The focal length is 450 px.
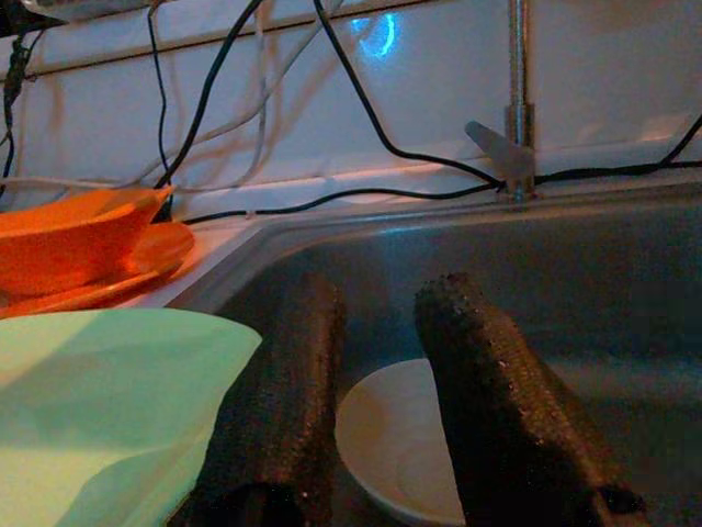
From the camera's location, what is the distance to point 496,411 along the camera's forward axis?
0.211 ft

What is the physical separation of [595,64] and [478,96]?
0.112 m

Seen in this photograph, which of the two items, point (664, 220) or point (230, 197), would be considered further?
point (230, 197)

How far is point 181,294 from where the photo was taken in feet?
1.017

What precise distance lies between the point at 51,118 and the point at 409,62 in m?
0.438

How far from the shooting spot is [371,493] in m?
0.285

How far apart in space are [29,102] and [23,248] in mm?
345

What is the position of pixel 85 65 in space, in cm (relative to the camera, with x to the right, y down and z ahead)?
(-30.5, -22.3, 50.3)

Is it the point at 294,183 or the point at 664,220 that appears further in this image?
the point at 294,183

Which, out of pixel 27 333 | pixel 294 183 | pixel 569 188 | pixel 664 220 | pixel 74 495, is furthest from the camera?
pixel 294 183

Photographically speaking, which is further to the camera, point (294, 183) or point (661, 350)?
point (294, 183)

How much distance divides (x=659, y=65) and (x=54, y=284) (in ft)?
1.853

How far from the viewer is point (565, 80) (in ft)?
1.415

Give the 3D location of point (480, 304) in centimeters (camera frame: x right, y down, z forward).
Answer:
(2.5, 0.9, 8.2)

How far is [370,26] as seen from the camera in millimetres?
439

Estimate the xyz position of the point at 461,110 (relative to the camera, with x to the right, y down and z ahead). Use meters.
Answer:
(0.117, -0.154, 0.454)

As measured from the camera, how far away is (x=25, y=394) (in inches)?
7.13

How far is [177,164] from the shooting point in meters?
0.452

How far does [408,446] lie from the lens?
34.4cm

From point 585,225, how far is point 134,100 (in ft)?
1.633

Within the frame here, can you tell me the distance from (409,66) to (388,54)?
0.025 m

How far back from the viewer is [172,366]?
0.191 metres

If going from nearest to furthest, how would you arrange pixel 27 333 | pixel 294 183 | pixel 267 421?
pixel 267 421
pixel 27 333
pixel 294 183
